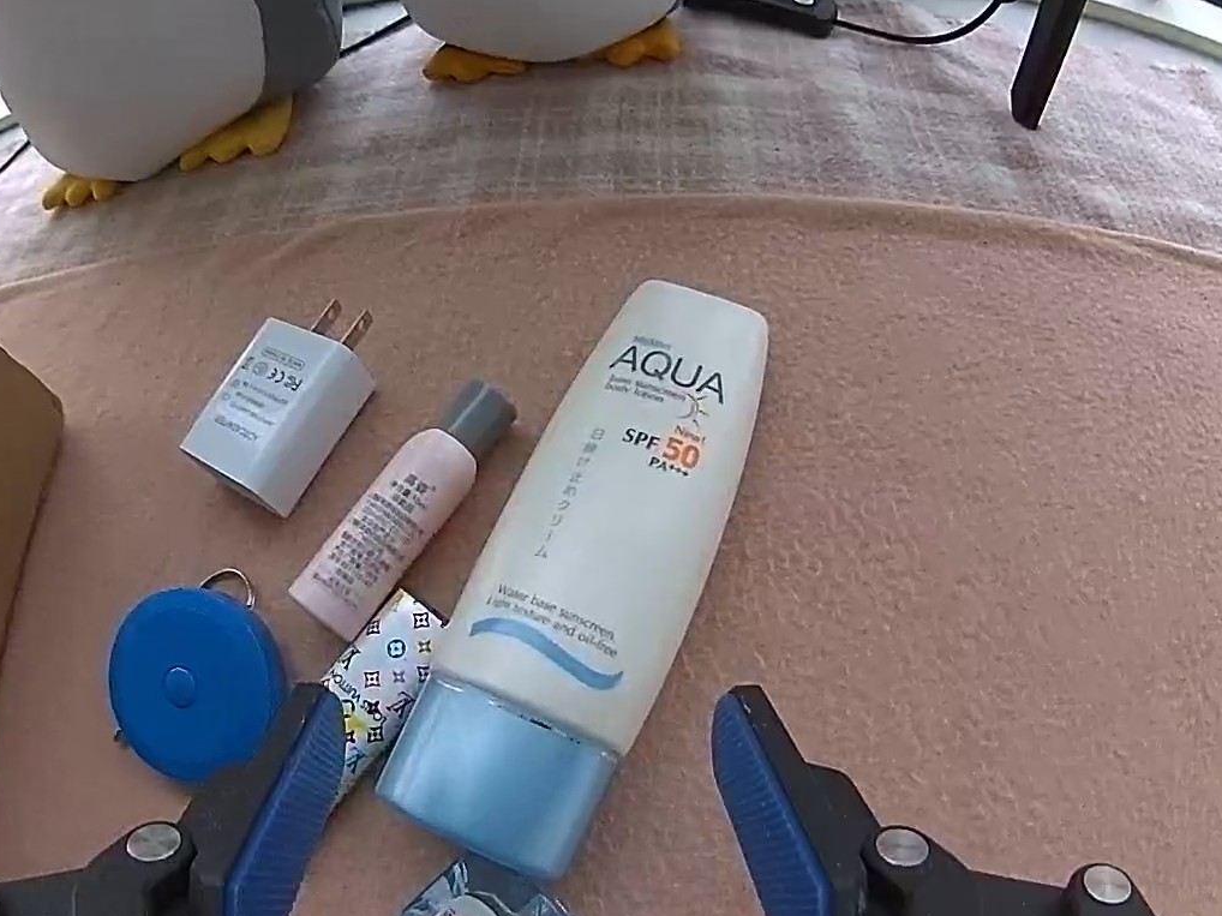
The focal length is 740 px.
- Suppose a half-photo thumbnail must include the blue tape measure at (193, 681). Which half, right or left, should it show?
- left
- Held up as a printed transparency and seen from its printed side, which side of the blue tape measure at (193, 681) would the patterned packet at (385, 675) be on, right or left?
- right
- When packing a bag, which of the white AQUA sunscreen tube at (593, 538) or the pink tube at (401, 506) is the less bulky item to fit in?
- the pink tube
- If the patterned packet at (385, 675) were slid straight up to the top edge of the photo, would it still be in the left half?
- yes
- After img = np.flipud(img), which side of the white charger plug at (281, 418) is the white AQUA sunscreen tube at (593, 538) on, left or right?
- right
